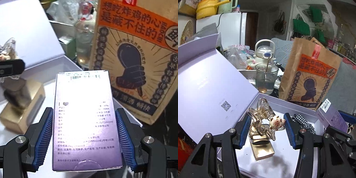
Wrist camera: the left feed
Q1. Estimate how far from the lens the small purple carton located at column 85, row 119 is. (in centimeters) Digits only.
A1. 10.8

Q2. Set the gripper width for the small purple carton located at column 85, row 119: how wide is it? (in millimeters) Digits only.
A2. 48

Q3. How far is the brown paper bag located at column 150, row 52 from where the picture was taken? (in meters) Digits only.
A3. 0.192

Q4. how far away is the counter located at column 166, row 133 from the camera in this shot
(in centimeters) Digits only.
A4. 23.5

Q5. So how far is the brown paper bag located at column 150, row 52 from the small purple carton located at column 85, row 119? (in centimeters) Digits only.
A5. 14.0

